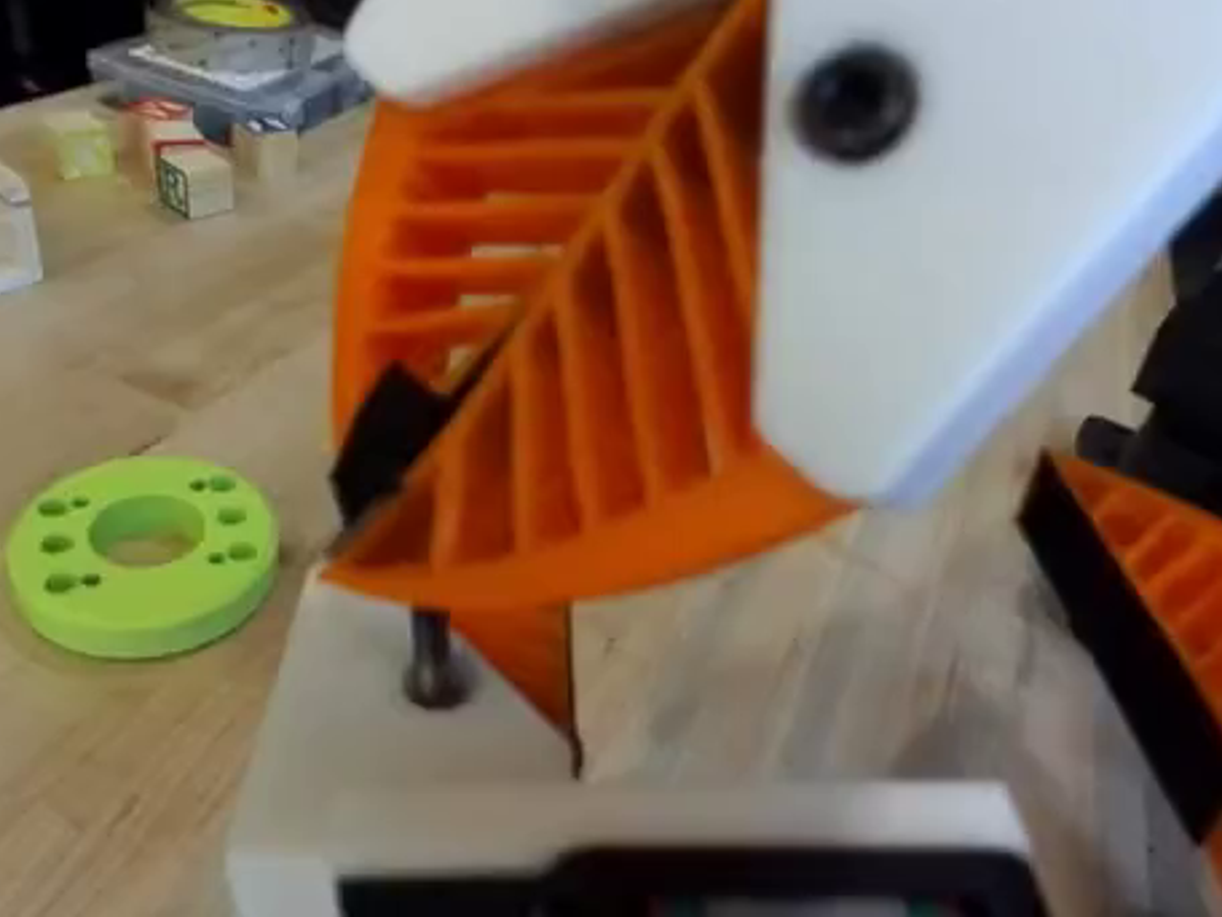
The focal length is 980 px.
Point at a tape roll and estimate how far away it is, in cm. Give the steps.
Pixel: (223, 28)
Opposite edges: (148, 29), (301, 29)
Size in the image = 301 - 148 = 153 px
Actual size ≈ 10.1 cm
Depth = focal length * actual size / size in the image = 980 * 10.1 / 153 = 64.7 cm
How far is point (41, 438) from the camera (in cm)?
40.2
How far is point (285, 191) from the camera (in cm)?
62.1
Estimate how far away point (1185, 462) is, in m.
0.435
